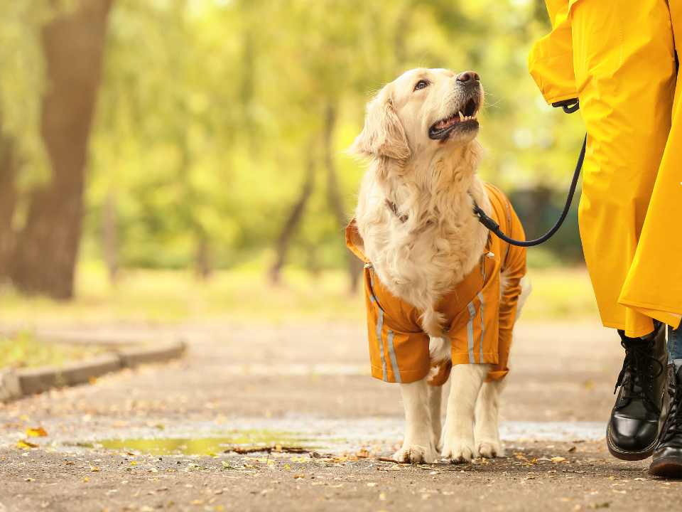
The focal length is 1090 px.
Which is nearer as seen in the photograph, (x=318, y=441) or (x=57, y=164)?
(x=318, y=441)

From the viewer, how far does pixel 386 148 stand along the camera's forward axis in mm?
4492

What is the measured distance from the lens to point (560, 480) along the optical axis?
358 cm

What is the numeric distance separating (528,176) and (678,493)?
33.6 meters

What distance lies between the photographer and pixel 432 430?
4.57 metres

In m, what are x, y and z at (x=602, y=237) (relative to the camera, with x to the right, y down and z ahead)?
(0.94, -0.07, 3.90)

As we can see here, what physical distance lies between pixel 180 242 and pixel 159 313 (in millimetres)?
24762

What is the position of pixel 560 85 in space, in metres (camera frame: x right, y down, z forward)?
(0.86, -0.67, 4.28)

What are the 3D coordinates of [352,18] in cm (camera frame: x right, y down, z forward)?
(24, -507, 2343)

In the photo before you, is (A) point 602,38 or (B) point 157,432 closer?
(A) point 602,38

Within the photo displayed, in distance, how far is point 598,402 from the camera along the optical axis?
6.80m

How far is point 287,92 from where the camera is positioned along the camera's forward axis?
83.9 ft

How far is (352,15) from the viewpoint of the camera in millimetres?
23147

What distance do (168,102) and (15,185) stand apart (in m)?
3.56

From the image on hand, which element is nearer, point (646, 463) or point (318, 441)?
point (646, 463)

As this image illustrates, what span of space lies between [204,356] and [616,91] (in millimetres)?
7196

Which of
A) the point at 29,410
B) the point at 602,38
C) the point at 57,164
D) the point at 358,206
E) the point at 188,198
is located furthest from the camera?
the point at 188,198

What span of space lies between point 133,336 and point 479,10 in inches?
607

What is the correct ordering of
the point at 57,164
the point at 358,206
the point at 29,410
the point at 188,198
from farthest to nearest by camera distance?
1. the point at 188,198
2. the point at 57,164
3. the point at 29,410
4. the point at 358,206

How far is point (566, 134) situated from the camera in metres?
27.9

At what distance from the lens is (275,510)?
9.99 ft

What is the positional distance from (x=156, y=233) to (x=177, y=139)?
20.3m

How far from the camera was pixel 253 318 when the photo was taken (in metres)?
17.3
